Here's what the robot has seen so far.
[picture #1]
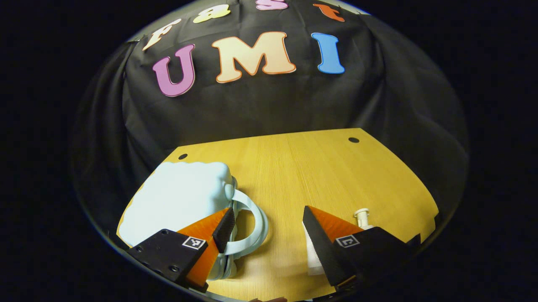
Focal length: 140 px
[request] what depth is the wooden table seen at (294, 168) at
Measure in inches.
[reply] 16.6 inches
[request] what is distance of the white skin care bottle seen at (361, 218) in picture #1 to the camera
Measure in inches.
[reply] 7.7 inches
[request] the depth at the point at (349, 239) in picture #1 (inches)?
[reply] 2.5 inches
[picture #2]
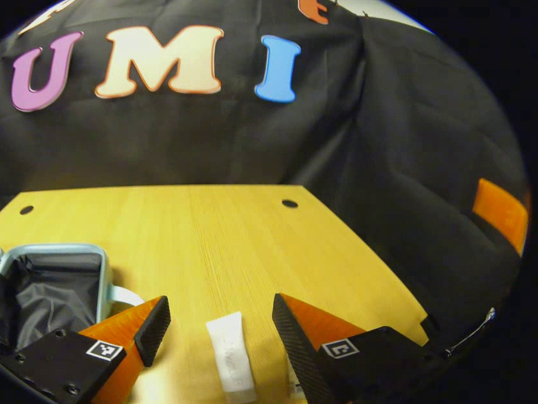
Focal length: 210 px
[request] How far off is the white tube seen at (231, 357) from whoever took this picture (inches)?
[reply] 7.6 inches
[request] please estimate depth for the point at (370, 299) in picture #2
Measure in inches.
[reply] 13.4 inches
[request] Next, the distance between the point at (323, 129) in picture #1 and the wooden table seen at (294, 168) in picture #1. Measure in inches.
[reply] 14.5 inches
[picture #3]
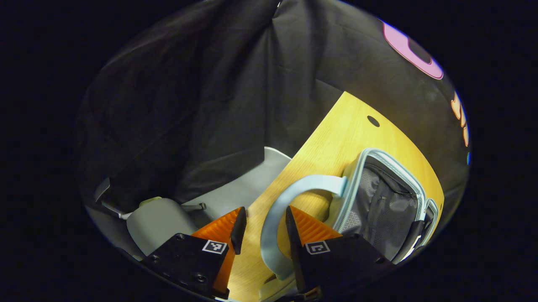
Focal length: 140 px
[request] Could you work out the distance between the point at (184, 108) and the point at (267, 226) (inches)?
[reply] 17.4 inches
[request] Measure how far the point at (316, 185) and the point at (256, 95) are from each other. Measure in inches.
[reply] 20.8 inches
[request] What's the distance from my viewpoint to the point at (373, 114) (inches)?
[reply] 14.9 inches
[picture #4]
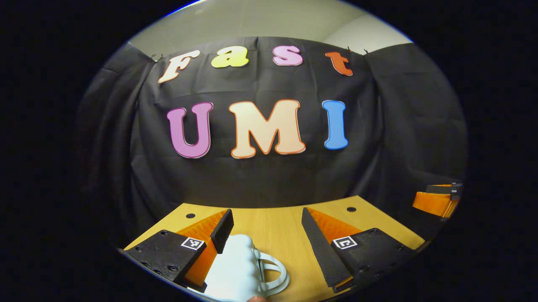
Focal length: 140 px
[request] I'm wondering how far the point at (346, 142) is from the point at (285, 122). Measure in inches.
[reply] 13.6 inches
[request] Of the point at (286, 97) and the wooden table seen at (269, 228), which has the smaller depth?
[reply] the wooden table seen at (269, 228)
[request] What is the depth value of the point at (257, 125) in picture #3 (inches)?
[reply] 27.3 inches
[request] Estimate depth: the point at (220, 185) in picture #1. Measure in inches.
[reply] 8.5 inches
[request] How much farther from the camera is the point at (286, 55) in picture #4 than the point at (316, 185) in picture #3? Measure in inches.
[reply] 13.6 inches
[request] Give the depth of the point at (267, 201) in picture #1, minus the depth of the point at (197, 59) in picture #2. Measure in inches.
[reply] -4.5 inches
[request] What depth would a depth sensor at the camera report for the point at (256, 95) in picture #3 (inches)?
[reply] 21.8 inches
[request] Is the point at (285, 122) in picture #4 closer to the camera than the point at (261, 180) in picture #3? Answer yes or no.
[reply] yes
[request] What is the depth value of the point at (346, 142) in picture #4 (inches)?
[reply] 24.4 inches
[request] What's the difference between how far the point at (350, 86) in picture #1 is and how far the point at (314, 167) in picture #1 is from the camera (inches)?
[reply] 3.8 inches
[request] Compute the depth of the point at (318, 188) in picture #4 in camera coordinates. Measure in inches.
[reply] 26.2 inches
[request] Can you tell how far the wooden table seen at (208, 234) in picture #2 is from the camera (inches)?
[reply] 16.6 inches
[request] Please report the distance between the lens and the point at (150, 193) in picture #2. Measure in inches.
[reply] 20.7 inches
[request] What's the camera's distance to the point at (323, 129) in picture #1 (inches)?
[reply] 25.9 inches
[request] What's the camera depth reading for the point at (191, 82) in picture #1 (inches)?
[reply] 18.7 inches
